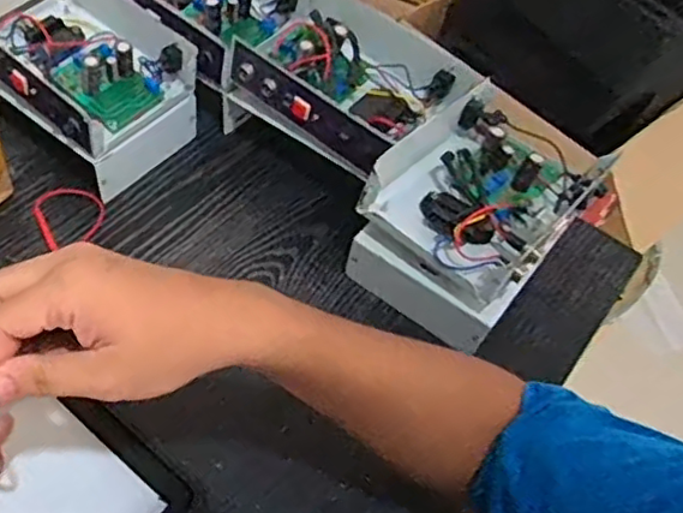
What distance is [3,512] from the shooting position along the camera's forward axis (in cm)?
44.7

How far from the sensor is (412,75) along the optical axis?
772mm

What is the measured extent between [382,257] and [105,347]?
371mm

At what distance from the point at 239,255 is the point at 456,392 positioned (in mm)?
333

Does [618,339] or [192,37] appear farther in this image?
[618,339]

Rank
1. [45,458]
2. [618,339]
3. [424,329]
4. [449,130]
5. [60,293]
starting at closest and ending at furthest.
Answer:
1. [60,293]
2. [45,458]
3. [424,329]
4. [449,130]
5. [618,339]

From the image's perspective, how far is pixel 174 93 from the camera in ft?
2.397

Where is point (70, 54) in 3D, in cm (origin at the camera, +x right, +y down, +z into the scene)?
(-28.5, -21.4, 71.7)

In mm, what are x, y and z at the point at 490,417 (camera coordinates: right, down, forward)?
(87, 97, 443)

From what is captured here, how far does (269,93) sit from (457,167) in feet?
0.646

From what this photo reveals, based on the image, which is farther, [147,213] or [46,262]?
[147,213]

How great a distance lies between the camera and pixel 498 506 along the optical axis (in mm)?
440

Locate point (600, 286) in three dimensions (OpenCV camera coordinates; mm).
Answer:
(259, 32, 779)

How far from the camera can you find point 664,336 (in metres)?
1.787

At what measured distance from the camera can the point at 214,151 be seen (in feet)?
2.553

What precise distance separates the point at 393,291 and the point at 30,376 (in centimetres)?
41.7

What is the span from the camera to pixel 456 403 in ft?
1.437

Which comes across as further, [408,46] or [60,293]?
[408,46]

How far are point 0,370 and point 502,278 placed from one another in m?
0.412

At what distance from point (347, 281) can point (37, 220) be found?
0.317 meters

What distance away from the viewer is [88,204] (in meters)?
0.706

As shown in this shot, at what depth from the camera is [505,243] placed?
659 mm

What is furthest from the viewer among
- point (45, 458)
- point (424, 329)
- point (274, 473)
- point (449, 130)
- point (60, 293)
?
point (449, 130)
